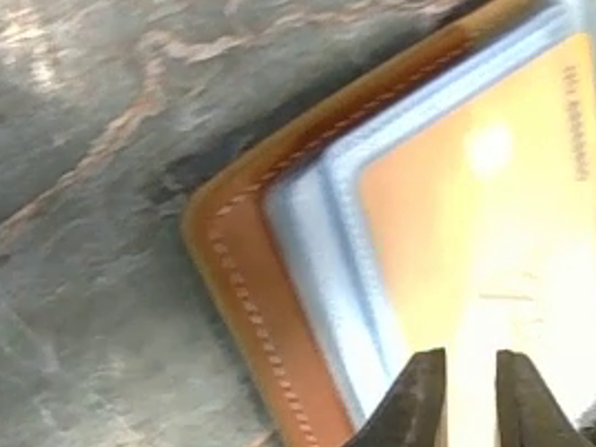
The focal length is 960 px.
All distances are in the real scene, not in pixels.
> What's the distance between the point at 100,151 and the point at 273,379?
About 47 millimeters apart.
> Tell me the distance from the camera to the point at 563,399.
It's 199 millimeters away.
> Measure the straight-line distance from the point at 488,297 to the point at 563,399.
Somewhere around 41 millimeters.
> Distance of the point at 488,297 from the lens?
Maybe 173 millimeters.
> How far is the point at 273,379 from where the picture was taken?
Its depth is about 160 millimeters.
> What is the distance between the camera and the point at 461,355?
Roughly 175 millimeters from the viewpoint.
